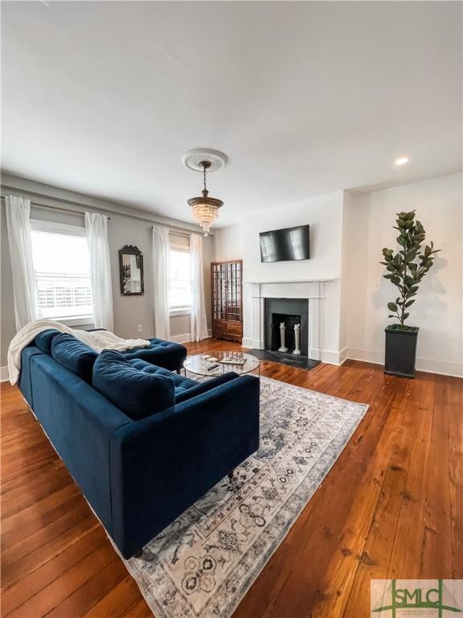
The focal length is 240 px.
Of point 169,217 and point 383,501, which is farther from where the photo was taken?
point 169,217

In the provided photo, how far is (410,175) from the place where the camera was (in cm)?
312

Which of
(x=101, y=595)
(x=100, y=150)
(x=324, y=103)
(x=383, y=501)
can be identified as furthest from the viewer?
(x=100, y=150)

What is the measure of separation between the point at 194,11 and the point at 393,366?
3.90 meters

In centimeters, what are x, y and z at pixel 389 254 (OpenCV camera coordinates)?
(208, -71, 322)

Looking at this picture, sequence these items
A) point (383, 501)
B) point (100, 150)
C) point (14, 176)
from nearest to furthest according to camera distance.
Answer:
1. point (383, 501)
2. point (100, 150)
3. point (14, 176)

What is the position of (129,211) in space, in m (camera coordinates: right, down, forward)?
(-1.77, -1.68, 4.22)

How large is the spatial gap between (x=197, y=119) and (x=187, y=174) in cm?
102

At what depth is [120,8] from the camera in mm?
1209

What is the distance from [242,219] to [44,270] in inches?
137

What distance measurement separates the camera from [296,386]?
9.73 ft

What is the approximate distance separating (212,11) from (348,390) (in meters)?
3.30

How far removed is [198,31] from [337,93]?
3.38 feet

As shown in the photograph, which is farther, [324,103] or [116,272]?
[116,272]

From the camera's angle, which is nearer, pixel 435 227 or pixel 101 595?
pixel 101 595

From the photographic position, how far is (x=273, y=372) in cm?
348

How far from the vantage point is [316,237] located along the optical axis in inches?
153

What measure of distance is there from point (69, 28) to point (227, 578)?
110 inches

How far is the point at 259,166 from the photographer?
2822 millimetres

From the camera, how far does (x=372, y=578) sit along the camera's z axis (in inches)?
41.7

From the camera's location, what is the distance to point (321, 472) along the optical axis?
165cm

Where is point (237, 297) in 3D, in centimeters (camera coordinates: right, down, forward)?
(13, -25, 532)

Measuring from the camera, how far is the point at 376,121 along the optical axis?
6.78ft
